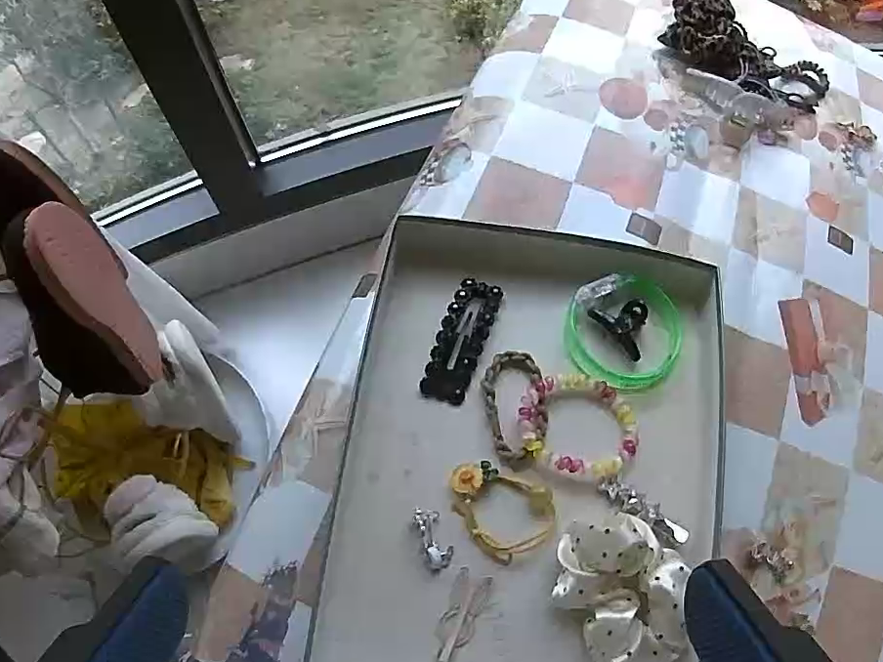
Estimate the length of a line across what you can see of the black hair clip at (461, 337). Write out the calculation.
Real size ≈ 8.1 cm
Endpoints: (437, 399), (483, 282)
Apparent size = √((483 − 437)² + (399 − 282)²) = 126 px
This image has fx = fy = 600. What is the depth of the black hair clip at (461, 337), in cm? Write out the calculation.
Distance = focal length × real size / apparent size = 600 × 8.1 / 126 = 38.6 cm
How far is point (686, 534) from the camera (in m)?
0.325
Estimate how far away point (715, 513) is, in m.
0.308
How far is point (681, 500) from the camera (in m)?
0.336
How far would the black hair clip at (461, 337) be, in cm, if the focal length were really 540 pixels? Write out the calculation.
Distance = focal length × real size / apparent size = 540 × 8.1 / 126 = 34.7 cm
